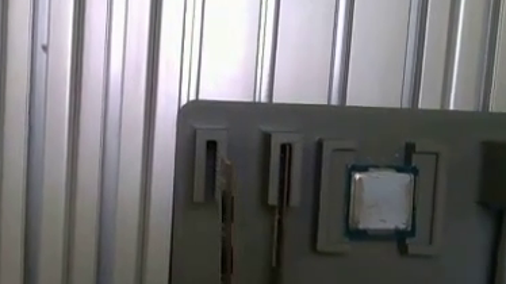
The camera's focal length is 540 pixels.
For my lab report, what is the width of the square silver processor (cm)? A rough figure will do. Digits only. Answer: 3
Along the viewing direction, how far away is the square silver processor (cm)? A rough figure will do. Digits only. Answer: 27
